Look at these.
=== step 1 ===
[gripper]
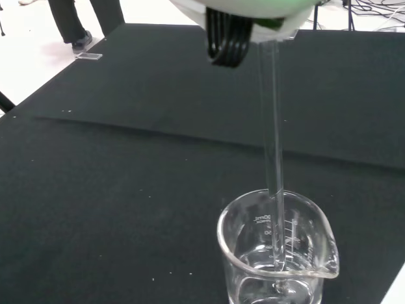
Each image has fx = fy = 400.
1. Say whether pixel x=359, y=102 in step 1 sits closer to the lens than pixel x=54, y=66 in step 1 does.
Yes
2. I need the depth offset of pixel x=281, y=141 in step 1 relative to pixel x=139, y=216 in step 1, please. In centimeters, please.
7.1
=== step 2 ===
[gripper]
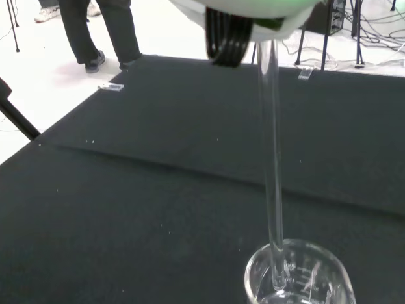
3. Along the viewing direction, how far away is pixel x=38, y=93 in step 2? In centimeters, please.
215.4
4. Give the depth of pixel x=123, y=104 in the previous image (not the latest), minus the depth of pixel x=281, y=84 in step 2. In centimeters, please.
-12.9
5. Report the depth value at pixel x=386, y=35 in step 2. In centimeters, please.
235.7
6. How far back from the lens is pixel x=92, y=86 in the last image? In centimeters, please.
218.5
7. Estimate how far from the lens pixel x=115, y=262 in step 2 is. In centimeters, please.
40.3
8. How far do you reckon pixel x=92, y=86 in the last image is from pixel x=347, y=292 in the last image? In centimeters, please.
210.0
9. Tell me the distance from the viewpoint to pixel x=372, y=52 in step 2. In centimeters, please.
219.7
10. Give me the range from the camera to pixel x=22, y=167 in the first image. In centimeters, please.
46.8
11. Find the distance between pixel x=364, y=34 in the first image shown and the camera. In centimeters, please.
66.2
